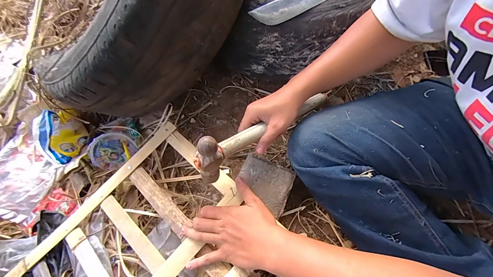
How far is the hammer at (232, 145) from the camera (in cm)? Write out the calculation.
Opposite edges: (202, 179), (320, 93)
Physical size across the view: about 25.0 cm
Apparent size = sqrt((320 - 202)^2 + (179 - 93)^2) = 146 px
Focal length: about 220 px
Depth = focal length * physical size / apparent size = 220 * 25.0 / 146 = 37.7 cm
